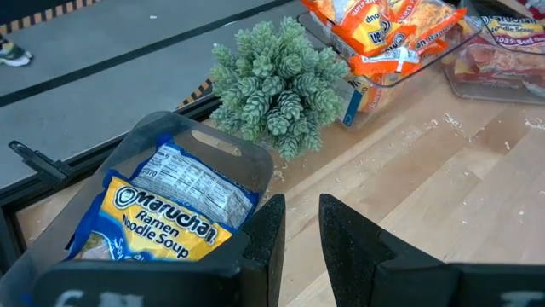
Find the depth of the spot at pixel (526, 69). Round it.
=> Looks like 43 cm.
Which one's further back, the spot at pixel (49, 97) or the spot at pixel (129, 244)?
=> The spot at pixel (49, 97) lies farther out.
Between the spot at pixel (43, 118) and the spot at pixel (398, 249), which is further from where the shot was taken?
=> It would be the spot at pixel (43, 118).
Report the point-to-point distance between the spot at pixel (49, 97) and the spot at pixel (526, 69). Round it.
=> Roughly 185 cm in a straight line.
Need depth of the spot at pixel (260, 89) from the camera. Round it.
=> That's 27 cm.
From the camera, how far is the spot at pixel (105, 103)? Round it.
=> That's 143 cm.
